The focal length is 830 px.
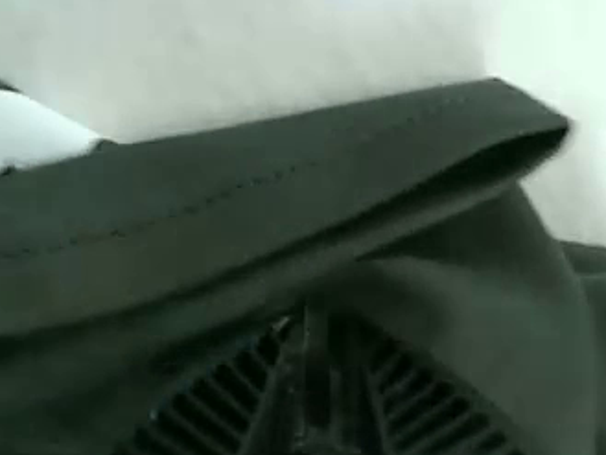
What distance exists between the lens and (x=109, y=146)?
0.14m

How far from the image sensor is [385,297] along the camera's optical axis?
0.448 feet

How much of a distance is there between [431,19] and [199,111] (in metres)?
0.04

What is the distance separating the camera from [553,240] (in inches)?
5.56

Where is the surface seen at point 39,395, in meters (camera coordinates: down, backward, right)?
(0.026, -0.136, -0.041)

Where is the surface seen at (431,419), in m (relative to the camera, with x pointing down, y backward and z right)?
(0.024, -0.102, 0.016)

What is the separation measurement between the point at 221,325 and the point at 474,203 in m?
0.05

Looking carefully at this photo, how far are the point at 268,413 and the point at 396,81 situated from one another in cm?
6.1

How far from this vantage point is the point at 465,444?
9.7cm

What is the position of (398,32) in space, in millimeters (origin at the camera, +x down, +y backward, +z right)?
(-33, -139, 16)

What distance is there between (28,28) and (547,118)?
0.09 meters

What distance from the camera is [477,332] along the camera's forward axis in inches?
5.42

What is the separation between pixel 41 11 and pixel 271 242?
0.175 ft

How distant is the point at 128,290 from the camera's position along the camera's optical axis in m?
0.13

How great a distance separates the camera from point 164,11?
0.455 ft

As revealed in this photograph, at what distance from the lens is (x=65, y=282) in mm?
132

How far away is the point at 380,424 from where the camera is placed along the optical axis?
103mm

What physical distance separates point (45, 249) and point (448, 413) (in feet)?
0.22
